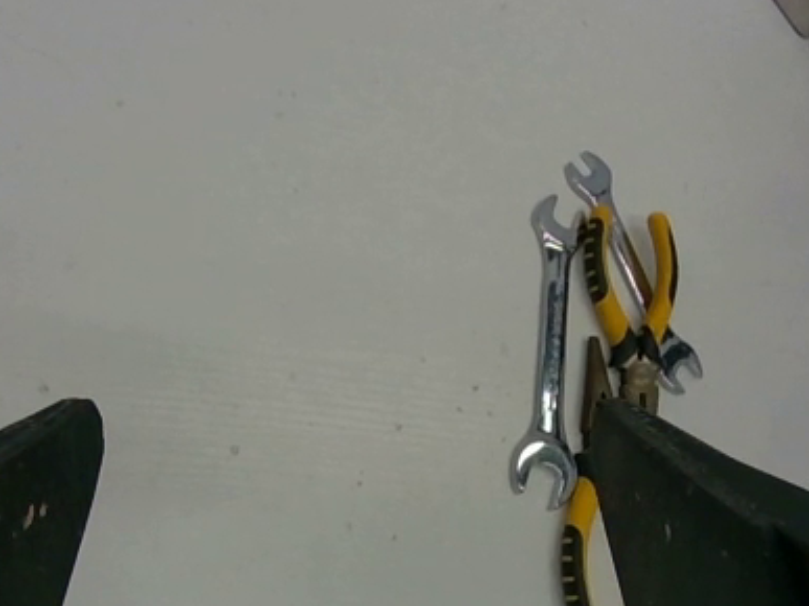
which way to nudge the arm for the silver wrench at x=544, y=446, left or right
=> right
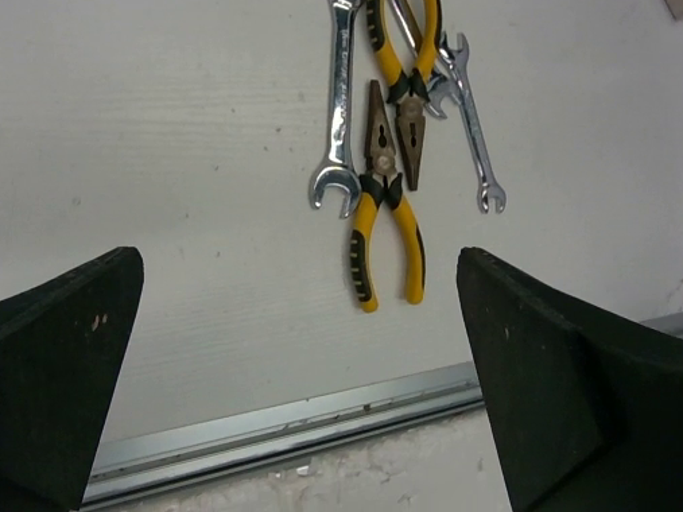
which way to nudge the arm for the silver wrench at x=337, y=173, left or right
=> right
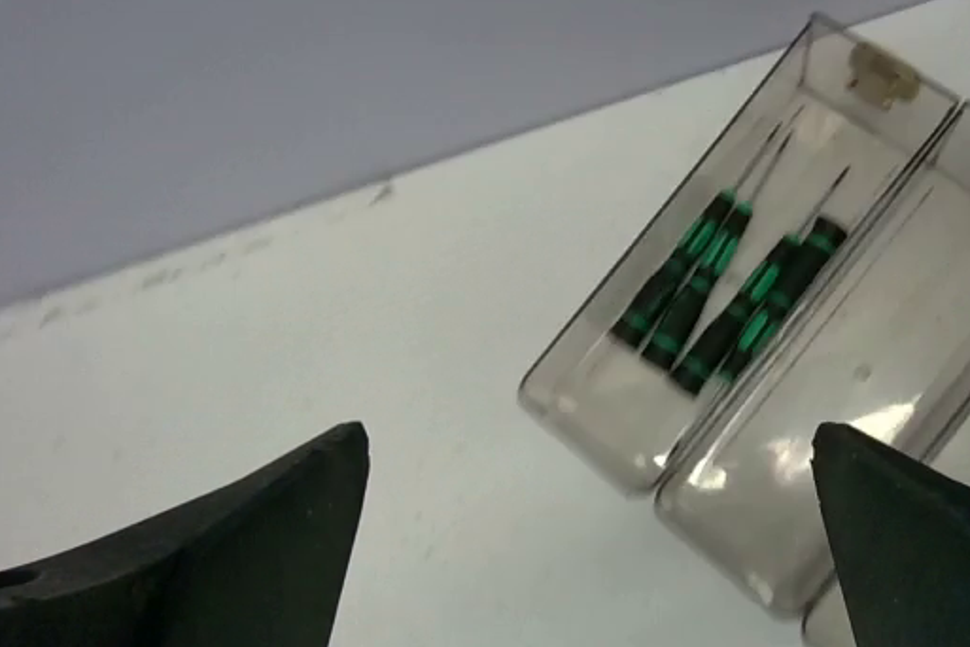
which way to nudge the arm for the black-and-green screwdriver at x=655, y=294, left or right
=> right
